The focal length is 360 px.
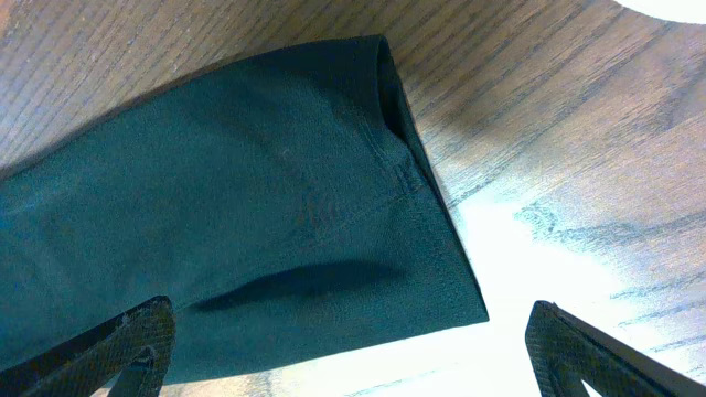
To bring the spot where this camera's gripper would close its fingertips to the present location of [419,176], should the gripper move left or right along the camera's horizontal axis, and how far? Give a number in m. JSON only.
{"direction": "right", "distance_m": 0.027}

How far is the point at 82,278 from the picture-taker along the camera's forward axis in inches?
7.62

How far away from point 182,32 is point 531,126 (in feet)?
0.449

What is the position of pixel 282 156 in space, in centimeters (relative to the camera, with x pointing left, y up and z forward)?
(2.7, 1.7, 14.7)

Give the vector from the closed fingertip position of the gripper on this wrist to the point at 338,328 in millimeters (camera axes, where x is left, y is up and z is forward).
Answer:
(5, -27, 73)

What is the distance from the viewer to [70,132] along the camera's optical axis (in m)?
0.165

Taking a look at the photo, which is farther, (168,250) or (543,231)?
(168,250)

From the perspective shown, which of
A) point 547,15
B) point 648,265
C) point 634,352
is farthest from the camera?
point 648,265

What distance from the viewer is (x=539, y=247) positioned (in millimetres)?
141

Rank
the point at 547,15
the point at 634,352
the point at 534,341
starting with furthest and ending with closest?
the point at 547,15 > the point at 534,341 > the point at 634,352

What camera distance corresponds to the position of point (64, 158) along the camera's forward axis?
169 mm

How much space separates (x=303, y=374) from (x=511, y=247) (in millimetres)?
123

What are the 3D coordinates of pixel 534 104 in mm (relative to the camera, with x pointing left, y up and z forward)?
(-65, 32, 125)

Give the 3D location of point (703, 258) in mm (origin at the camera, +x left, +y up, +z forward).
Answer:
(-130, -23, 131)

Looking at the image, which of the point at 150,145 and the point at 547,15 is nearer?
the point at 547,15

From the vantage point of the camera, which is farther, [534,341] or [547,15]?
[547,15]

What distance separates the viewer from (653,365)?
0.063 meters

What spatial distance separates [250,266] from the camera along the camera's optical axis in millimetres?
169

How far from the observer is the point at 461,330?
6.32 inches

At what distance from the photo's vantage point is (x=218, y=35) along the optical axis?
0.451 ft

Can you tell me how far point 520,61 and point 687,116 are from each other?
57 mm

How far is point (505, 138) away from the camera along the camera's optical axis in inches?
5.13

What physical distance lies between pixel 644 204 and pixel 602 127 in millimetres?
34

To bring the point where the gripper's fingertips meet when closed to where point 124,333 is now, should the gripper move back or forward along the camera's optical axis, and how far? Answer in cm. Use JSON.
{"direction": "back", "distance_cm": 2.0}

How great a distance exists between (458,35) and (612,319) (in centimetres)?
12.9

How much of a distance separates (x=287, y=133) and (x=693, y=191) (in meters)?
0.148

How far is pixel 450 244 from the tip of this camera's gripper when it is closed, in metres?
0.068
